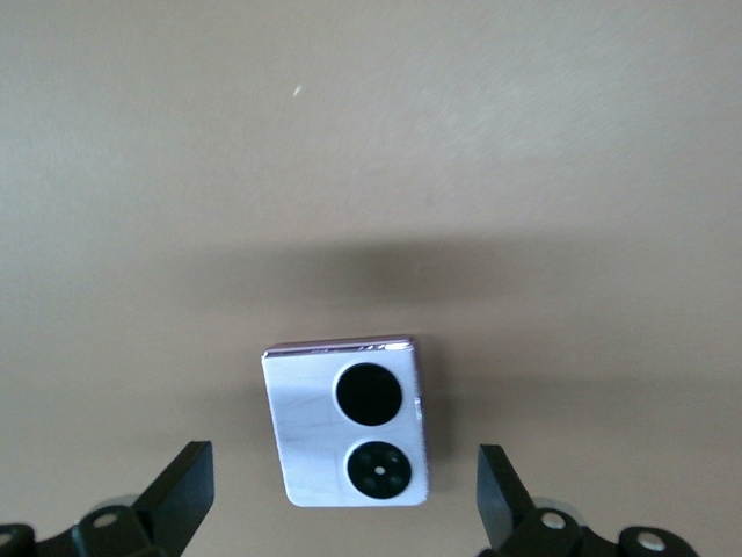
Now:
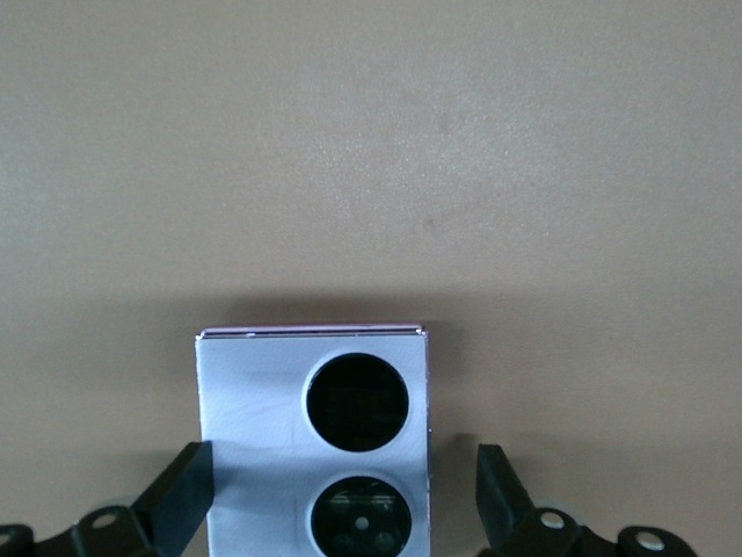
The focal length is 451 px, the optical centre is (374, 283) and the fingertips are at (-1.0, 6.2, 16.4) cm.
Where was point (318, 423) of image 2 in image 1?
[344, 408]
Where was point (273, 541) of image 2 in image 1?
[324, 482]
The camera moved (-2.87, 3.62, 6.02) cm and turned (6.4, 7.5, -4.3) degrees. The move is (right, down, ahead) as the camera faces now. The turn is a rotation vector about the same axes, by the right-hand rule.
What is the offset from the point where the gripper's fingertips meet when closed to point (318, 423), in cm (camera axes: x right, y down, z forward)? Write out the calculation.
Match in image 1: (344, 408)
Lens distortion: small
With the camera's turn undone = (344, 408) rotated by (-6.4, -7.5, 4.3) degrees = (270, 462)
Parallax in x = 270 - 318 = -48 px
Pixels from centre = 270 - 374 = -104 px
Depth = (focal length * move right - pixels from centre * move ahead) / parallax = (451 * (-2.87) - (-104) * 6.02) / (-48) = (-1294.37 - (-626.08)) / (-48) = -668.29 / (-48) = 13.9 cm
Right of the camera = (x - centre x) * depth / focal length = (318 - 374) * 13.9 / 451 = -1.7 cm
Down from the camera = (y - centre y) * depth / focal length = (423 - 283) * 13.9 / 451 = 4.3 cm
From the fingertips = (right, down, depth) - fingertips = (-1.7, 4.3, 13.9) - (-1.0, 6.2, 16.4) = (-0.7, -1.9, -2.5) cm
If I closed now, would that point be between the fingertips? no
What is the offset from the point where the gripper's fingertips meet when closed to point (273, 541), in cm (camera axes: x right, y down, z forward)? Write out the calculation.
Match in image 1: (324, 482)
Lens distortion: small
With the camera's turn undone = (324, 482) rotated by (-6.4, -7.5, 4.3) degrees = (240, 545)
Parallax in x = 240 - 273 = -33 px
Pixels from centre = 240 - 374 = -134 px
Depth = (focal length * move right - pixels from centre * move ahead) / parallax = (451 * (-2.87) - (-134) * 6.02) / (-33) = (-1294.37 - (-806.68)) / (-33) = -487.69 / (-33) = 14.8 cm
Right of the camera = (x - centre x) * depth / focal length = (273 - 374) * 14.8 / 451 = -3.3 cm
Down from the camera = (y - centre y) * depth / focal length = (541 - 283) * 14.8 / 451 = 8.5 cm
From the fingertips = (right, down, depth) - fingertips = (-3.3, 8.5, 14.8) - (-1.0, 6.2, 16.4) = (-2.3, 2.3, -1.6) cm
If I closed now, would that point be between the fingertips? no
